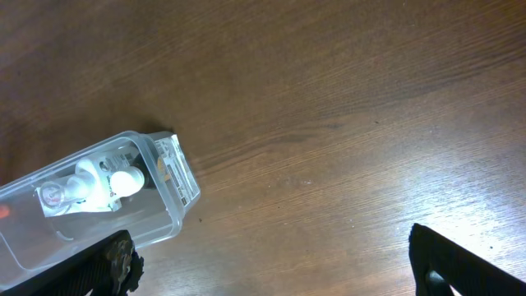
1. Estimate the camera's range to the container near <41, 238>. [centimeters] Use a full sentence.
Measured from the camera, the container near <41, 238> is 47.6 cm away.
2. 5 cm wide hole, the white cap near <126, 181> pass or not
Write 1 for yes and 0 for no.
1
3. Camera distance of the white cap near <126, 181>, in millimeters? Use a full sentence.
The camera is separated from the white cap near <126, 181> by 286 mm.
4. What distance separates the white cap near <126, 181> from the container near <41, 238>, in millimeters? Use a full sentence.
The real-world distance between the white cap near <126, 181> and the container near <41, 238> is approximately 340 mm.
